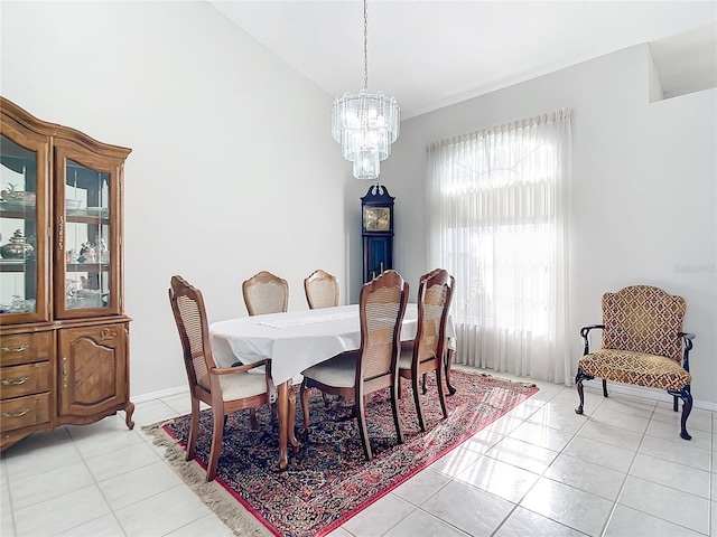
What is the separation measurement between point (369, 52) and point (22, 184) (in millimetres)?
3127

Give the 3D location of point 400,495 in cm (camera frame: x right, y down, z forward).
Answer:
(21, 114, 192)

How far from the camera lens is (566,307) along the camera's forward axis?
3.67 meters

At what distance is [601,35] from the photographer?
3.26 m

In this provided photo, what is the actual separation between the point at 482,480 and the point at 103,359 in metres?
2.56

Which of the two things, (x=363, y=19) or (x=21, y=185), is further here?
(x=363, y=19)

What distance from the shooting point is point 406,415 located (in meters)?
2.92

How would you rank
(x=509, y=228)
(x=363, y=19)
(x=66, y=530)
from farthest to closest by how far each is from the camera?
(x=509, y=228)
(x=363, y=19)
(x=66, y=530)

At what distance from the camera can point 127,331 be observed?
2.78m

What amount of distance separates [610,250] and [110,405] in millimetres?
4264

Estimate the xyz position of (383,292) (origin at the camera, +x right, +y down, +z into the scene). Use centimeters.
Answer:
(15, 14, 226)

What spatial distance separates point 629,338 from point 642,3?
8.59 feet

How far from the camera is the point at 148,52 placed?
3287 mm

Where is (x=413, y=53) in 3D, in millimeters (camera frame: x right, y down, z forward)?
(551, -2143, 3791)

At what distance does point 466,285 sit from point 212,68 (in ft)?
11.5

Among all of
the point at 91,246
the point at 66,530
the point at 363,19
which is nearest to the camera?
the point at 66,530

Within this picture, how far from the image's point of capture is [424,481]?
2043 mm

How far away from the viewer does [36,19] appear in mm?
2754

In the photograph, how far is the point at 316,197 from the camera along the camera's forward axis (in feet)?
15.4

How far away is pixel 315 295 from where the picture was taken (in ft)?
12.3

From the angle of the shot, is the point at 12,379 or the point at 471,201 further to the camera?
the point at 471,201

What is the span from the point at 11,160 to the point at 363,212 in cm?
340

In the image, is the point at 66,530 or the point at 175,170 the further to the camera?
the point at 175,170
